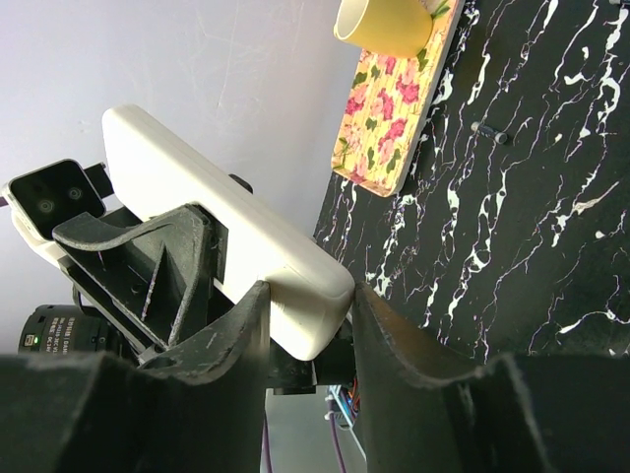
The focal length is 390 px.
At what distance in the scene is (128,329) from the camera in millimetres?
202

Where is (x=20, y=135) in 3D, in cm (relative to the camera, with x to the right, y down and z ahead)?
(-44.3, -15.6, 56.5)

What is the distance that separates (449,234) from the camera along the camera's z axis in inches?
16.48

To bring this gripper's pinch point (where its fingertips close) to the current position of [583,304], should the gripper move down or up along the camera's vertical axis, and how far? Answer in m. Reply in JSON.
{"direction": "down", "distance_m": 0.028}

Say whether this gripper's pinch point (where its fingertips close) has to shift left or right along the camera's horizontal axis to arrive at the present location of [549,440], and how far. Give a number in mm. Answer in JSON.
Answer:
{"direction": "right", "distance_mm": 20}

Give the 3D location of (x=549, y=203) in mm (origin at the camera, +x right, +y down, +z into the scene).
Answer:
(192, -31, 318)

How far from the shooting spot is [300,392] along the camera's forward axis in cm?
46.7

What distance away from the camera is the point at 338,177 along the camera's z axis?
68.2 cm

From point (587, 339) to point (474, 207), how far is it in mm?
159

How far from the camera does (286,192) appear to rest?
0.725 meters

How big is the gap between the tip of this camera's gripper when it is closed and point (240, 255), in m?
0.032

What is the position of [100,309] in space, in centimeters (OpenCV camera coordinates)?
(-12.0, 3.8, 21.1)

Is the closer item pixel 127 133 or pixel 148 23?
pixel 127 133

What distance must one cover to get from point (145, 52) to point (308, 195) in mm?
352

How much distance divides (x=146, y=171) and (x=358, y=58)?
0.590 m

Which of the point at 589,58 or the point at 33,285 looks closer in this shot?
the point at 589,58

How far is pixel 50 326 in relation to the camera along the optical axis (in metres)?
0.255

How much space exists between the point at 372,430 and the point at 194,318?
10.8 centimetres

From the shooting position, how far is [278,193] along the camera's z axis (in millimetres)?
721

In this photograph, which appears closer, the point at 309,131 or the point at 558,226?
the point at 558,226

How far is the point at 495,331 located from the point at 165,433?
13.96 inches

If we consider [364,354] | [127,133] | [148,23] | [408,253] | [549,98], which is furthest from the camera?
[148,23]

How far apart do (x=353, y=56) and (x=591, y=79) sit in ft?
1.417

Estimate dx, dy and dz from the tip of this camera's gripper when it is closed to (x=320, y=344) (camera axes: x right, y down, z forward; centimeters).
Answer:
(0.2, 2.1, 0.0)

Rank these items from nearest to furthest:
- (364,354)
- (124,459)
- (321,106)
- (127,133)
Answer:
(124,459) → (364,354) → (127,133) → (321,106)

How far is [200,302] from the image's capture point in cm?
17.2

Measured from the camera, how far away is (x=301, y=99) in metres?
0.662
